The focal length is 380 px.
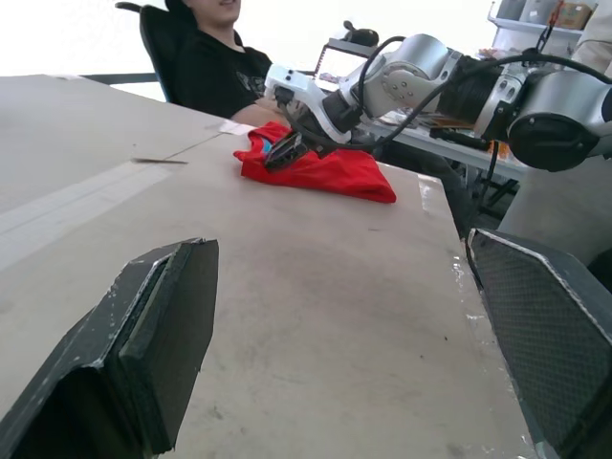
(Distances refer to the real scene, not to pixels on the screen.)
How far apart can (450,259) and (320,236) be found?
140 millimetres

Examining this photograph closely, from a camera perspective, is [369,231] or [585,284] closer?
[585,284]

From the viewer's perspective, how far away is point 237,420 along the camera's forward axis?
7.40 inches

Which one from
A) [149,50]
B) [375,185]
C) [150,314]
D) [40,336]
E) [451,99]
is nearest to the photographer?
[150,314]

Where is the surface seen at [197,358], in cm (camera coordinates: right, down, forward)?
(-2.4, 2.8, 8.1)

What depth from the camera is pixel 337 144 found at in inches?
17.22

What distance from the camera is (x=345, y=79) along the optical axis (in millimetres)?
430

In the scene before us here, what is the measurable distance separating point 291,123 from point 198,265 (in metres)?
0.374

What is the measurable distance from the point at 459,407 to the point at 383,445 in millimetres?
60

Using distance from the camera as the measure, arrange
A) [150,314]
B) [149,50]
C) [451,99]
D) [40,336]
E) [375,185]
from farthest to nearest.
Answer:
[149,50]
[375,185]
[451,99]
[40,336]
[150,314]

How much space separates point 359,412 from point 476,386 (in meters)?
0.088

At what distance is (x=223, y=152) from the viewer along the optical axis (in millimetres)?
559

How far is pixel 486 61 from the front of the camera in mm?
339

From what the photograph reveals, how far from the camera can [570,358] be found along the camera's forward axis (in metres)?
0.063

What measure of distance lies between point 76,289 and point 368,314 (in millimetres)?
205

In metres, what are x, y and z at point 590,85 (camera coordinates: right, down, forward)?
(0.231, -0.115, 0.303)

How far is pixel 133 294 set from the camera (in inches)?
2.63

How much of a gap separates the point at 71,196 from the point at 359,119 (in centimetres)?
31.0

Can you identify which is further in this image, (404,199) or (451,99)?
(404,199)

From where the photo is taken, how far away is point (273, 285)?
295 millimetres

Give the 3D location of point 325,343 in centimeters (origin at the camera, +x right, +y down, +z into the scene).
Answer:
(1.3, 7.7, 24.9)

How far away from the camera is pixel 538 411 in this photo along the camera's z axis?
0.071 m
